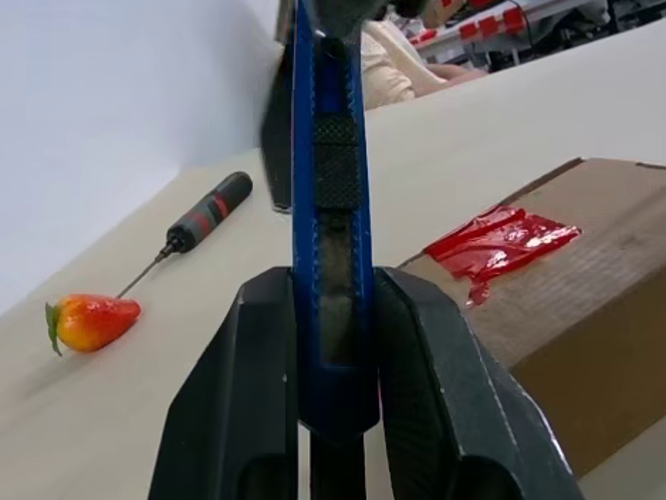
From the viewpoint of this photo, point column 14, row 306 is 27.1 in away.
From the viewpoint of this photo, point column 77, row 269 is 29.1 in away.
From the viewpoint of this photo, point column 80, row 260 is 29.8 in away.
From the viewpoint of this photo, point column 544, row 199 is 9.7 in away.
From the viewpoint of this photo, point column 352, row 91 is 4.4 in away.
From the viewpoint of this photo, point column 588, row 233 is 8.4 in away.
